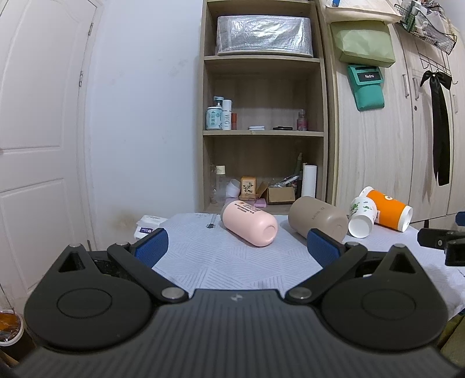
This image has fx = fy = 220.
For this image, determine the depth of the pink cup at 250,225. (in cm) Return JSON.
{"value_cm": 36}

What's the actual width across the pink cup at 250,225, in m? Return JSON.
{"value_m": 0.06}

